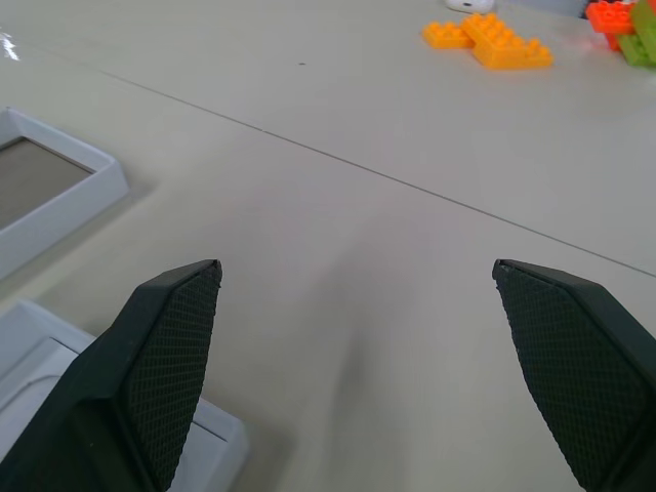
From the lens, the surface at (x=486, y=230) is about 20.1 centimeters away.
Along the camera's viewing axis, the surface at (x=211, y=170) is 22.5 centimeters out.
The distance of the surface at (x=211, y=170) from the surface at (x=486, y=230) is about 14.9 centimeters.
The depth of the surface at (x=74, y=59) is 32.2 centimeters.
